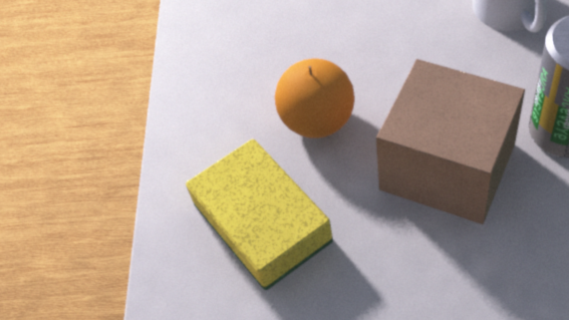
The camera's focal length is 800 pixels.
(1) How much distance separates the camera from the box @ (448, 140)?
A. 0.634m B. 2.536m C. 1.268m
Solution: A.
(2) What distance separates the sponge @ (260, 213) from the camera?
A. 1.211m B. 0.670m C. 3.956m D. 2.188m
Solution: B.
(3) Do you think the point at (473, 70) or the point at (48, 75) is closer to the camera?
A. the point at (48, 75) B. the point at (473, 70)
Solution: B.
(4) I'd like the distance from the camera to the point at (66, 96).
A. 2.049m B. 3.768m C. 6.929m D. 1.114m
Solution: A.
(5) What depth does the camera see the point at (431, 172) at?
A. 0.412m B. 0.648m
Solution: B.
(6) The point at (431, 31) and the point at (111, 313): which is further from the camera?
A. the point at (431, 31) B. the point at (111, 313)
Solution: B.
